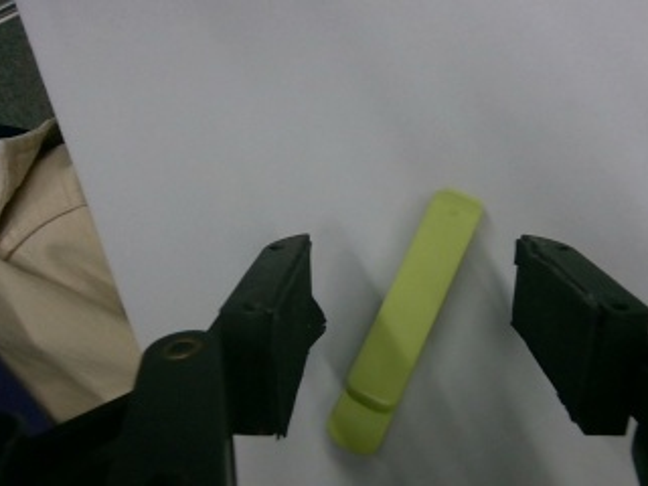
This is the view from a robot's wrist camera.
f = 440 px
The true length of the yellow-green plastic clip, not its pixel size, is 0.070 metres.
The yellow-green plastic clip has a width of 0.013 metres.
